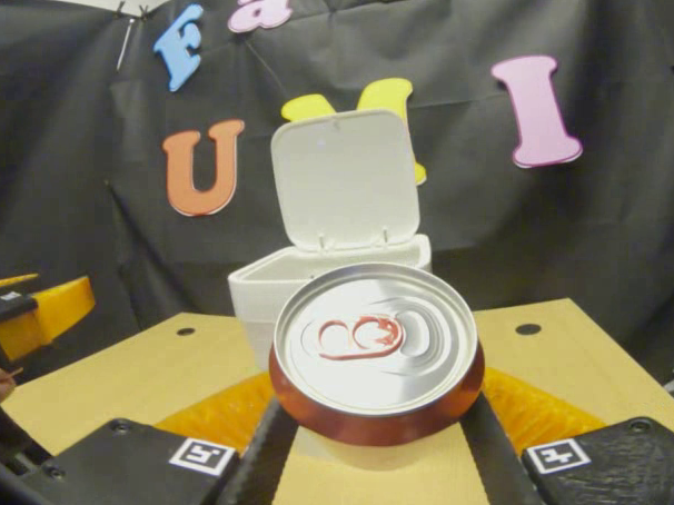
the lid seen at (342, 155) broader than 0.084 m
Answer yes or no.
yes
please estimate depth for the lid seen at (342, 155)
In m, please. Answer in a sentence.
It's 0.467 m away.
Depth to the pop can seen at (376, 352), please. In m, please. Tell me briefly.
Somewhere near 0.095 m.
